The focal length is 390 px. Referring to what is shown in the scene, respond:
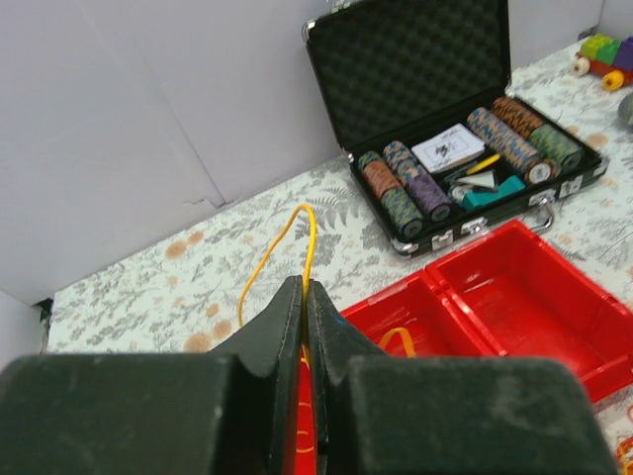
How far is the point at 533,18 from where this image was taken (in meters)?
0.68

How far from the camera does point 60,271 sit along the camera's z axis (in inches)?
26.73

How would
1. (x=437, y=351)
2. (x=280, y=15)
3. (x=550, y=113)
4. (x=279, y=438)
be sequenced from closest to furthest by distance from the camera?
(x=279, y=438) → (x=437, y=351) → (x=280, y=15) → (x=550, y=113)

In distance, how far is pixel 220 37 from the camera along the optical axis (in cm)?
52.9

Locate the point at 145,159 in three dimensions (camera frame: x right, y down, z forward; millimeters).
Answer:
(-255, -127, 605)

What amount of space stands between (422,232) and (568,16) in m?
0.56

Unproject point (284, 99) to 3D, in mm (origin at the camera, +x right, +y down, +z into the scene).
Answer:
(-39, -226, 619)

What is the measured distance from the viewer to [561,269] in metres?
0.38

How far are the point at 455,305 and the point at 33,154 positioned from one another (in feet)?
1.93

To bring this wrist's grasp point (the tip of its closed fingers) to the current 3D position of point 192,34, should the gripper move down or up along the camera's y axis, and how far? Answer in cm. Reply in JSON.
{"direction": "up", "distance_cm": 29.5}

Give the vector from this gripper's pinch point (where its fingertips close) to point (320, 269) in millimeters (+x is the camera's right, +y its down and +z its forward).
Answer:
(19, 23, 409)

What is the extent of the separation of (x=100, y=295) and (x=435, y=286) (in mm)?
550

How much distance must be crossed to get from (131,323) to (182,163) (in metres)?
0.26

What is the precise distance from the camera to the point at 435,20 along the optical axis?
56.4cm

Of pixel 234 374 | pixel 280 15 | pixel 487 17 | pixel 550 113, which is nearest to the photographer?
pixel 234 374

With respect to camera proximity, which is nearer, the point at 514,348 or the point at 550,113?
the point at 514,348

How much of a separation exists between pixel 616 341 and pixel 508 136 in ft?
1.04

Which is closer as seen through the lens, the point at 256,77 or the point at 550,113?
the point at 256,77

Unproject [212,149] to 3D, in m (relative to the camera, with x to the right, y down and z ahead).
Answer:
(-0.158, -0.149, 0.633)

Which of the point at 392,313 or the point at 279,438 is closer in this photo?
the point at 279,438

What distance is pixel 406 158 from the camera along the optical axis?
59.2cm

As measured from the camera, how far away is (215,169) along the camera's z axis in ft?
2.16

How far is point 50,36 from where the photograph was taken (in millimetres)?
463

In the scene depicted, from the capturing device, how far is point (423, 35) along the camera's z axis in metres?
0.57

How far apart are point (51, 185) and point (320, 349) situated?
63.9cm

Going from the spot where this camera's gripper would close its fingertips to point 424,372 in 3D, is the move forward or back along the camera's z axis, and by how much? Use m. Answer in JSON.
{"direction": "back", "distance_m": 0.116}

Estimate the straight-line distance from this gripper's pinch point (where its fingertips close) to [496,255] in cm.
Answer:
36.6
